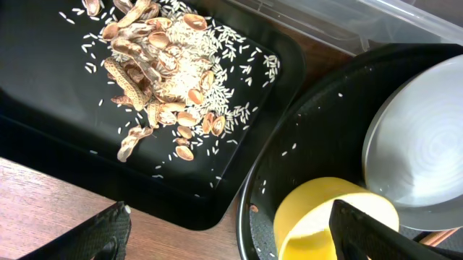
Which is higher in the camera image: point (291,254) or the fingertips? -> The fingertips
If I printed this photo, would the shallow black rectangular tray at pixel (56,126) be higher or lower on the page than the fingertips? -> Higher
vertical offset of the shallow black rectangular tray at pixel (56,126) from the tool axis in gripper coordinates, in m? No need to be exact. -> 0.02 meters down
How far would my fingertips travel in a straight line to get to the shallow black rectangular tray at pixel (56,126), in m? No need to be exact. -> Approximately 0.21 meters
